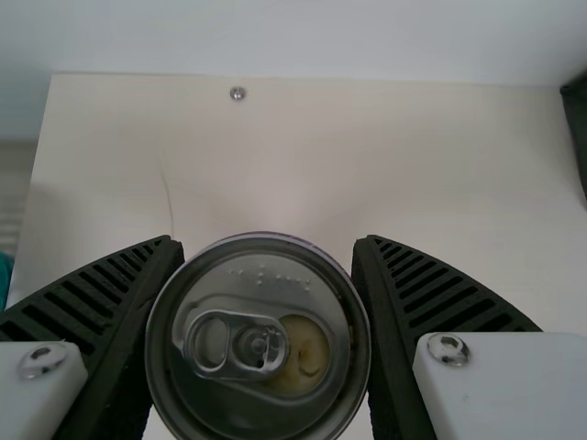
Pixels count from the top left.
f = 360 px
Q1. Find the distance between pixel [209, 95] and the camera.
1: 9.2 cm 2: 17.2 cm 3: 32.2 cm
A1. 3: 32.2 cm

Q2. Which one is closer to the lens, pixel [98, 291] or pixel [66, 135], in this image?
1: pixel [66, 135] 2: pixel [98, 291]
A2. 2: pixel [98, 291]

Q3. Verify: pixel [193, 336] has smaller depth from the camera than pixel [469, 33].
1: No 2: Yes
A3. 2: Yes

Q4. Could you estimate how far pixel [568, 112] is from the camera?
1: 48.8 cm 2: 70.7 cm 3: 33.7 cm 4: 102.3 cm
A4. 3: 33.7 cm

Q5. how far between pixel [193, 336] and pixel [374, 38]
1: 13.9 cm 2: 27.9 cm 3: 56.0 cm
A5. 2: 27.9 cm

Q6. If I'm looking through this camera, how far away is pixel [374, 38]?
1: 299.8 cm 2: 62.8 cm 3: 28.7 cm 4: 137.2 cm
A6. 3: 28.7 cm

